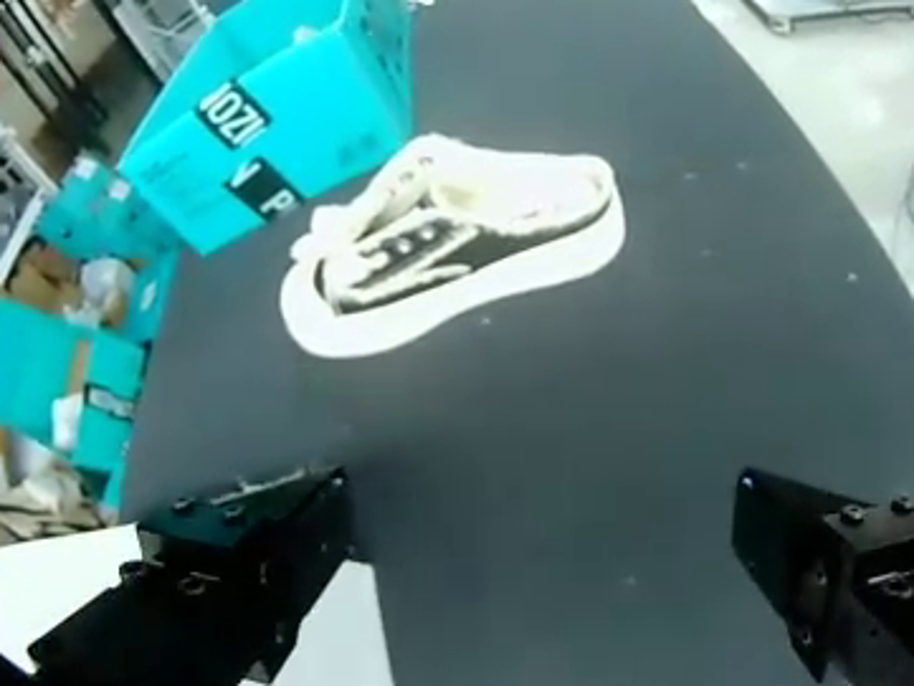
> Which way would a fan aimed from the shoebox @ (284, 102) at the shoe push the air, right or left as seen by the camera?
right
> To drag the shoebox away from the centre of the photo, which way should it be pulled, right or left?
left
